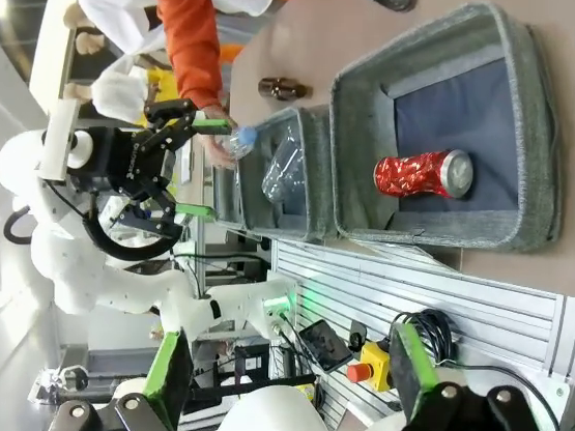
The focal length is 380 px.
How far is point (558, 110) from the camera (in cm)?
27.1
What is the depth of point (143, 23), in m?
1.05
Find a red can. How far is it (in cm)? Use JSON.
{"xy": [424, 175], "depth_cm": 39.6}
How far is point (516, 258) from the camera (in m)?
0.33
